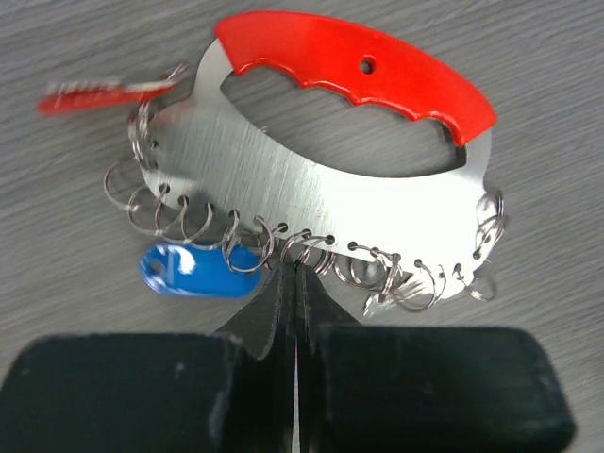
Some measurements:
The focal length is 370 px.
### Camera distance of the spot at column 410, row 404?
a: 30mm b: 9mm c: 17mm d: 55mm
a: 30mm

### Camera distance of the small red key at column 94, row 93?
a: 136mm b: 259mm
a: 136mm

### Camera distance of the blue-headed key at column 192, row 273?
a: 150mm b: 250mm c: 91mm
a: 150mm

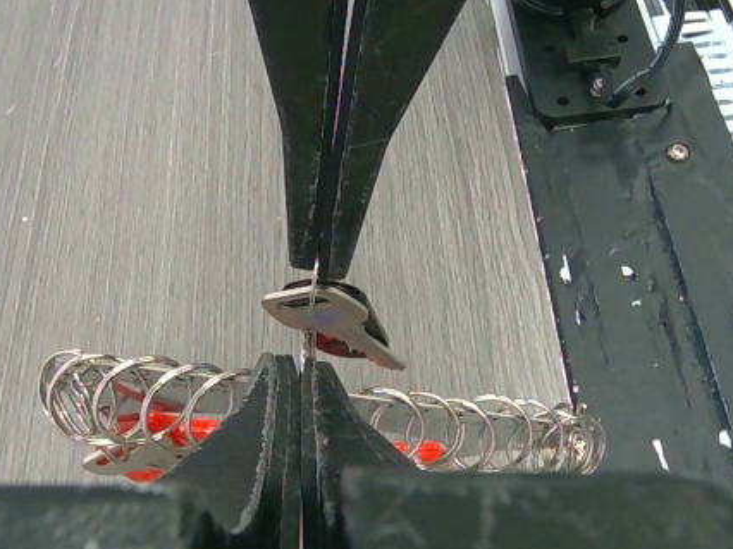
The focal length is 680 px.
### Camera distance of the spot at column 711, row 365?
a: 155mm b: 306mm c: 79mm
b: 306mm

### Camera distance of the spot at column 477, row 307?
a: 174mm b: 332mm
b: 332mm

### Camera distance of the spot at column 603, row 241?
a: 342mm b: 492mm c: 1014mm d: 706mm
a: 342mm

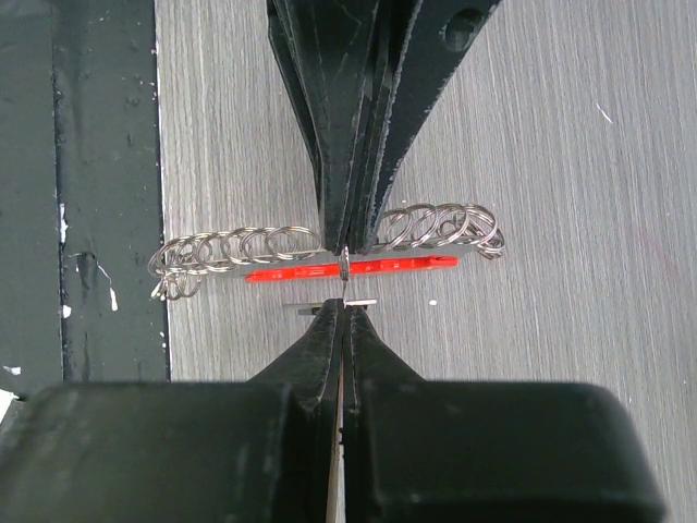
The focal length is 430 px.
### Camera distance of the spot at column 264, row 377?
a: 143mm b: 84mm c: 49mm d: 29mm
b: 84mm

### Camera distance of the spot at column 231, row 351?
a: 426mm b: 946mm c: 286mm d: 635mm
c: 286mm

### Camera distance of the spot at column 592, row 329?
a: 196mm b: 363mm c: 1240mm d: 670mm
b: 363mm

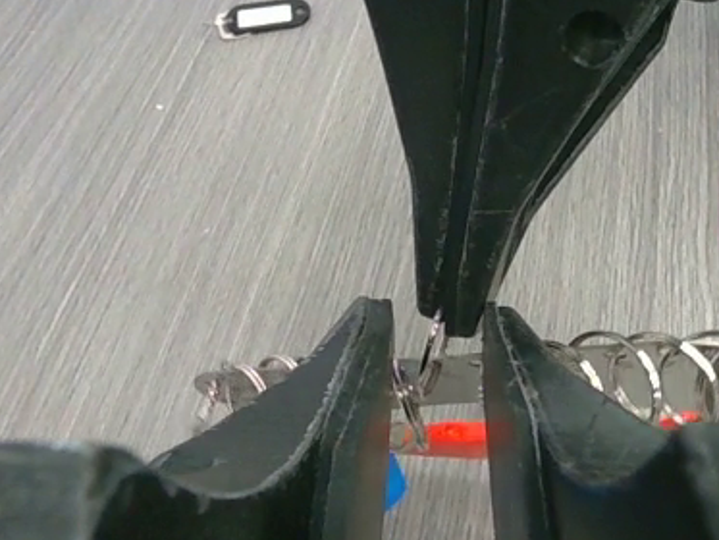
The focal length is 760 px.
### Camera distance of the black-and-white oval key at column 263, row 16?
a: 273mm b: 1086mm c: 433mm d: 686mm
c: 433mm

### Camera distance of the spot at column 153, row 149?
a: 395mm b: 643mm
a: 395mm

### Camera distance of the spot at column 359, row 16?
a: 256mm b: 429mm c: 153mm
b: 429mm

